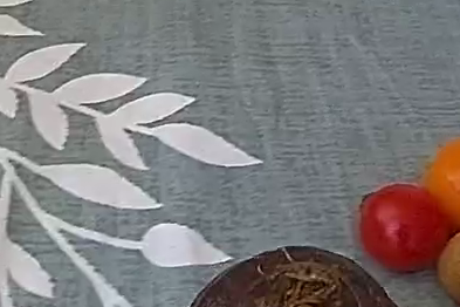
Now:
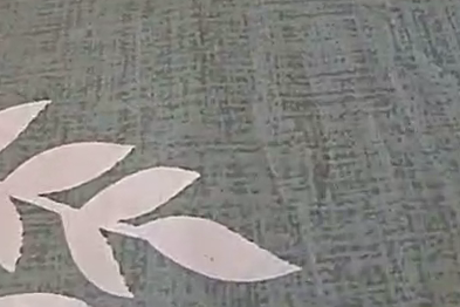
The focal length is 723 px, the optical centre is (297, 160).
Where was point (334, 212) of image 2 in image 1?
[285, 131]
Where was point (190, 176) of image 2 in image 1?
[188, 100]
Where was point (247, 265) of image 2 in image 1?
[227, 156]
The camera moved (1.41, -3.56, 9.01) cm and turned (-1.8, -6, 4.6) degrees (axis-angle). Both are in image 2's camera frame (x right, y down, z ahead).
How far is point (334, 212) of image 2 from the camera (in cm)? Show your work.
Same point in image 1: (285, 131)
Lens distortion: small
Corrected for the turn = (285, 131) rotated by (1.8, 6, -4.6) degrees = (358, 106)
Shift in y = 106 - 212 = -106 px
Pixels from centre = 106 - 160 = -54 px
Depth = (focal length × move down - pixels from centre × move ahead) / shift = (723 × (-3.56) - (-54) × 9.01) / (-106) = (-2573.88 - (-486.54)) / (-106) = -2087.34 / (-106) = 19.7 cm
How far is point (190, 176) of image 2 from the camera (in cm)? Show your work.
Same point in image 1: (188, 100)
Lens distortion: small
Corrected for the turn = (188, 100) rotated by (1.8, 6, -4.6) degrees = (259, 84)
Shift in y = 84 - 176 = -92 px
Pixels from centre = 84 - 160 = -76 px
Depth = (focal length × move down - pixels from centre × move ahead) / shift = (723 × (-3.56) - (-76) × 9.01) / (-92) = (-2573.88 - (-684.76)) / (-92) = -1889.12 / (-92) = 20.5 cm
